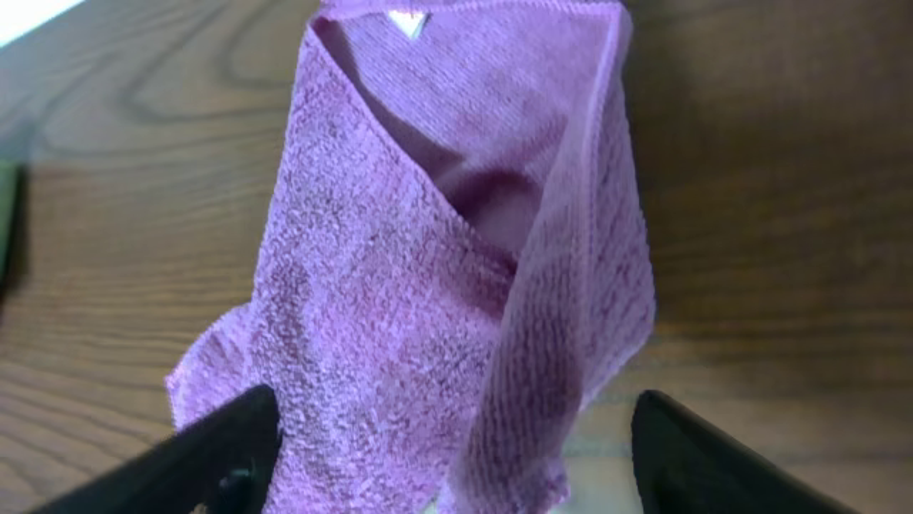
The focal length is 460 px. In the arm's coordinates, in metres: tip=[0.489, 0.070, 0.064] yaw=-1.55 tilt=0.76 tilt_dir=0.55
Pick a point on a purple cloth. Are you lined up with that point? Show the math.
Purple cloth: at (445, 319)
Where the gripper would land if lowered straight down: (543, 396)
Offset right in the image: about -0.024 m
Offset up in the image: about 0.026 m
Image right, in the arm's axes = (cos(yaw), sin(yaw)) = (cos(-1.55), sin(-1.55)) = (0.021, -1.000)
Image up, in the arm's axes = (-sin(yaw), cos(yaw)) = (1.000, 0.021)
Move = offset right * image right + offset up * image up = -0.024 * (0.021, -1.000) + 0.026 * (1.000, 0.021) = (0.025, 0.025) m
New position = tip + move = (0.489, 0.070) + (0.025, 0.025) = (0.514, 0.095) m
Distance to move = sqrt(0.025^2 + 0.025^2) = 0.035 m
Lined up (within 0.02 m)? 0.035 >= 0.02, so no
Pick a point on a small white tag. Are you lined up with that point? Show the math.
Small white tag: at (410, 23)
Where the gripper would land if lowered straight down: (543, 396)
Offset right in the image: about -0.052 m
Offset up in the image: about 0.157 m
Image right, in the arm's axes = (cos(yaw), sin(yaw)) = (cos(-1.55), sin(-1.55)) = (0.021, -1.000)
Image up, in the arm's axes = (-sin(yaw), cos(yaw)) = (1.000, 0.021)
Move = offset right * image right + offset up * image up = -0.052 * (0.021, -1.000) + 0.157 * (1.000, 0.021) = (0.156, 0.055) m
New position = tip + move = (0.489, 0.070) + (0.156, 0.055) = (0.645, 0.125) m
Distance to move = sqrt(0.156^2 + 0.055^2) = 0.165 m
Lined up (within 0.02 m)? 0.165 >= 0.02, so no
